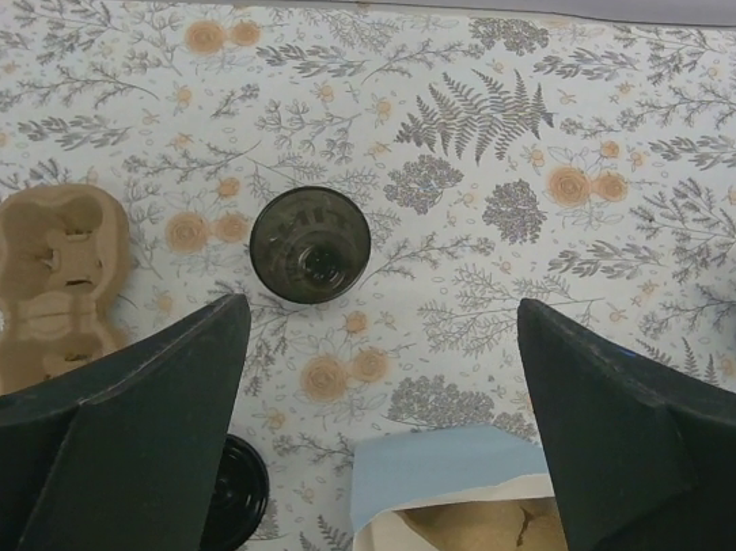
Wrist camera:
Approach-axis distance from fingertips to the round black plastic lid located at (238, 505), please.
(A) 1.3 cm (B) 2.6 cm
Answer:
B
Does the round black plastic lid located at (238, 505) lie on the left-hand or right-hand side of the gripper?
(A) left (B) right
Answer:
A
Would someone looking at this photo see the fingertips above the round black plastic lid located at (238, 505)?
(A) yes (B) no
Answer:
A
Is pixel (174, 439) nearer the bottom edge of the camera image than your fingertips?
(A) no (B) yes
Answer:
B
